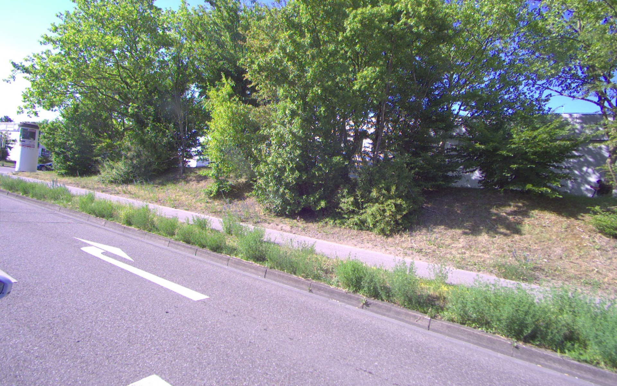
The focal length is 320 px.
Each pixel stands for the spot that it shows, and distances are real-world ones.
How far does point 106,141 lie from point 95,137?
1.01 metres

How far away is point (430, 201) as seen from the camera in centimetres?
1239

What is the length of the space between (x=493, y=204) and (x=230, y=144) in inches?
471

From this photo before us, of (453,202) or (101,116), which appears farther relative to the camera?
(101,116)

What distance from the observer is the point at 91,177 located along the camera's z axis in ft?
71.5

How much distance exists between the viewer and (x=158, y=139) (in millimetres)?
21339

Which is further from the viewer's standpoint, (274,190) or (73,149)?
(73,149)

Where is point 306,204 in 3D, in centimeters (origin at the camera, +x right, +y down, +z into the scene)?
(-14, 11, 1165)

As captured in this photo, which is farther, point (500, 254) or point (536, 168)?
point (536, 168)

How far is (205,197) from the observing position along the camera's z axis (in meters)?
15.5

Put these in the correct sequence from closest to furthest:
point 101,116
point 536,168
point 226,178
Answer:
point 536,168 → point 226,178 → point 101,116

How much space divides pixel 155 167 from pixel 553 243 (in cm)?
1998

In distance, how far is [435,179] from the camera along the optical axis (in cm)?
1265

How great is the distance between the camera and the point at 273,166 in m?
11.7

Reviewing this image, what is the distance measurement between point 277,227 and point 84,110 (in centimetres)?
2024

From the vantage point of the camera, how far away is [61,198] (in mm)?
12124

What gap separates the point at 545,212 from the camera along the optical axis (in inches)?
414

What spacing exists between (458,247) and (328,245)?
378 cm

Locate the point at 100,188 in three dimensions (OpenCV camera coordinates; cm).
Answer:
(-1235, -77, 1873)

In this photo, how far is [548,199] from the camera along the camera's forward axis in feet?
37.6

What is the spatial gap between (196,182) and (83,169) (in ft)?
37.3

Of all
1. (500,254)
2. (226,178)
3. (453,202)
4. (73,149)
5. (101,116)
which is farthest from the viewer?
(101,116)

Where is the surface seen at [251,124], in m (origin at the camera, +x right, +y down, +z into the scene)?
(-2.77, -3.54, 15.14)
